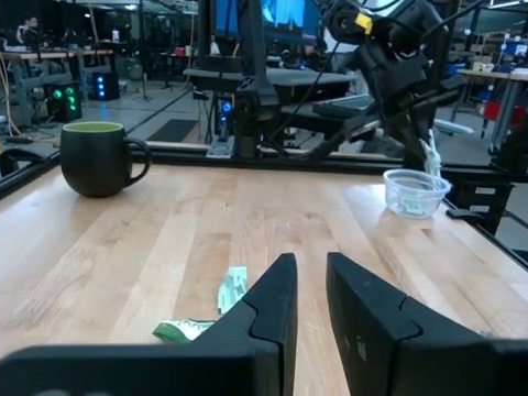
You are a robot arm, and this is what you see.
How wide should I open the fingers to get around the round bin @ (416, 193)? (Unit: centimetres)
9.3

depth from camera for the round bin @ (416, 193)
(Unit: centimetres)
56.5

